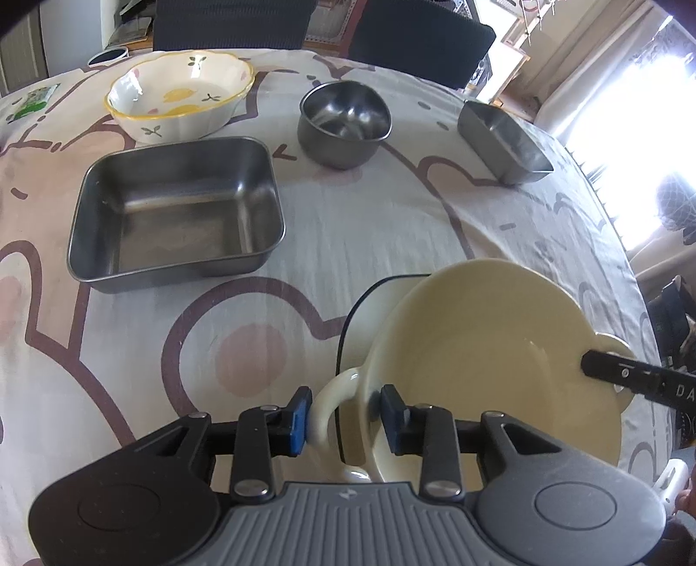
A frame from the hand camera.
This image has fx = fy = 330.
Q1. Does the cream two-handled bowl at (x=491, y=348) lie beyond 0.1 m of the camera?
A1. yes

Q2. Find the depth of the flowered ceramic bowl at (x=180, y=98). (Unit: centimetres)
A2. 25.0 cm

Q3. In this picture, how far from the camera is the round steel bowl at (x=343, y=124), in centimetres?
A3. 29.0 cm

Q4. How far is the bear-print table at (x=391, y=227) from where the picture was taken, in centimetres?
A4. 26.4 cm

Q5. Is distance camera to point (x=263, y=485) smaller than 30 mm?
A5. no

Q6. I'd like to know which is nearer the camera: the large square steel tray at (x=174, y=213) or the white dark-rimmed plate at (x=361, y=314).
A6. the white dark-rimmed plate

